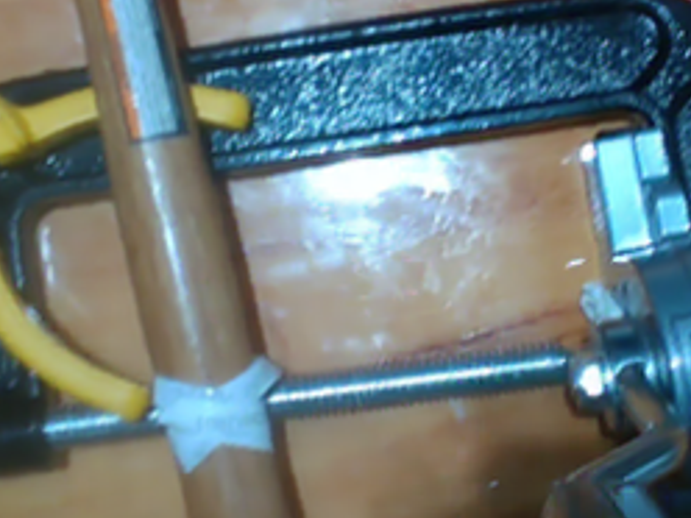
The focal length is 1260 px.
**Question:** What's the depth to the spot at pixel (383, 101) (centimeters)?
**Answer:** about 43.3 cm

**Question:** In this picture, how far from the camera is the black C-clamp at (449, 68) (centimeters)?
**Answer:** about 43.1 cm

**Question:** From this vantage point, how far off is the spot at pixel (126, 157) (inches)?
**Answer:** about 15.9 in

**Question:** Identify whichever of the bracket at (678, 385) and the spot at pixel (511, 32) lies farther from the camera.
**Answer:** the spot at pixel (511, 32)

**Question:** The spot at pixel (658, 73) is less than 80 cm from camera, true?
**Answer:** yes

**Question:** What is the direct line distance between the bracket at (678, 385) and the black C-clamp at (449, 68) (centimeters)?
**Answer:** about 13.9 cm

